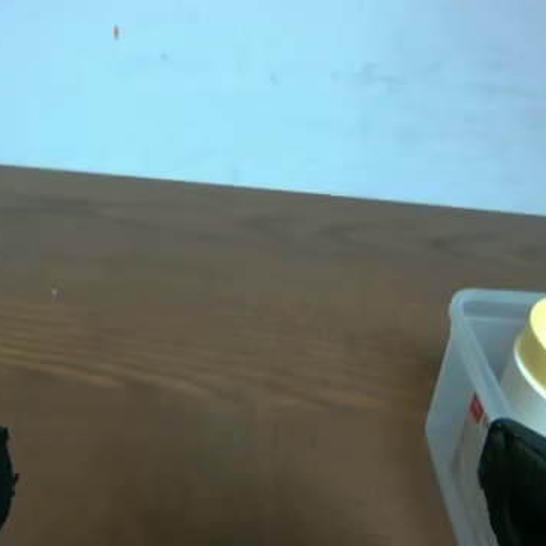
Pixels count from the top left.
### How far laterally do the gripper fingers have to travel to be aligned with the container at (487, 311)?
right: 13.7 cm

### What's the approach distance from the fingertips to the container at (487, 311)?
approx. 16.2 cm

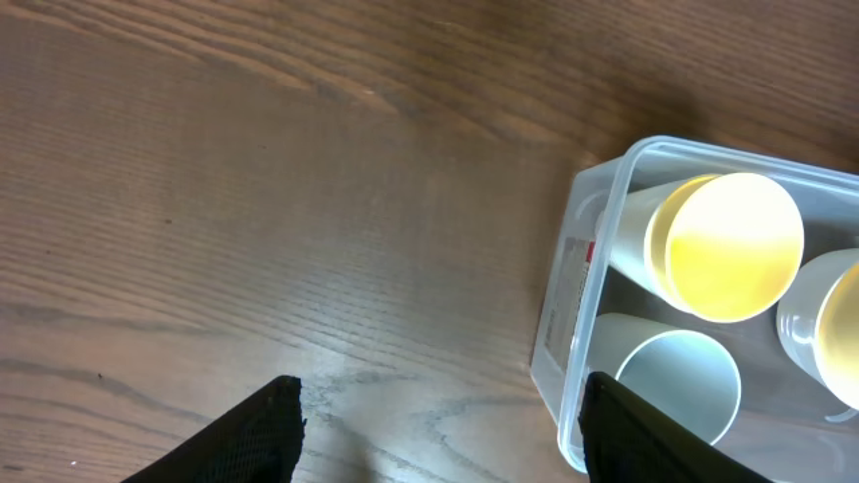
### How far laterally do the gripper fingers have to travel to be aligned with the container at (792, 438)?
right: 29.5 cm

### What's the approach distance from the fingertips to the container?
approx. 17.8 cm

